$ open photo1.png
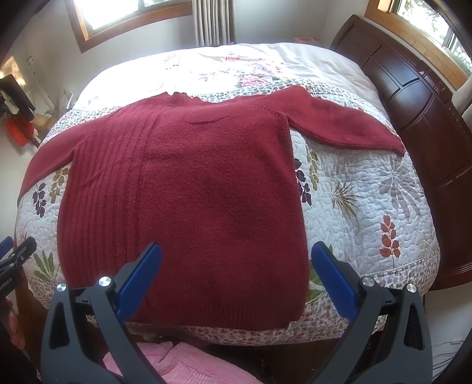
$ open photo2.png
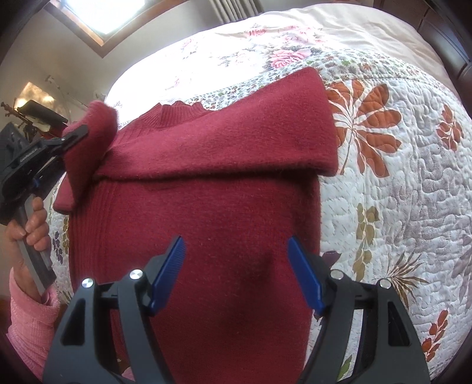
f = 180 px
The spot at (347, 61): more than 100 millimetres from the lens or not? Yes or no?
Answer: yes
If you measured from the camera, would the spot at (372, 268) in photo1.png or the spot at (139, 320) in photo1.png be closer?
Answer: Comparing the spot at (372, 268) in photo1.png and the spot at (139, 320) in photo1.png, the smaller distance from the camera belongs to the spot at (139, 320) in photo1.png.
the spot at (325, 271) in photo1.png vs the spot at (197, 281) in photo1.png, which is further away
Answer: Out of the spot at (325, 271) in photo1.png and the spot at (197, 281) in photo1.png, the one further from the camera is the spot at (197, 281) in photo1.png.
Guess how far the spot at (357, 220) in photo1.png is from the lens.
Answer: The camera is separated from the spot at (357, 220) in photo1.png by 332 millimetres.
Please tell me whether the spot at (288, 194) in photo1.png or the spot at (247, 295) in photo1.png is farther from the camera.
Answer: Ranking the spot at (288, 194) in photo1.png and the spot at (247, 295) in photo1.png by depth, the farther comes out as the spot at (288, 194) in photo1.png.
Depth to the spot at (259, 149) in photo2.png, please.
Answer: From where the picture was taken, the spot at (259, 149) in photo2.png is about 149 millimetres away.
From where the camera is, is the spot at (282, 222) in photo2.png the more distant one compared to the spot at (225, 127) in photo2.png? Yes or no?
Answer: no
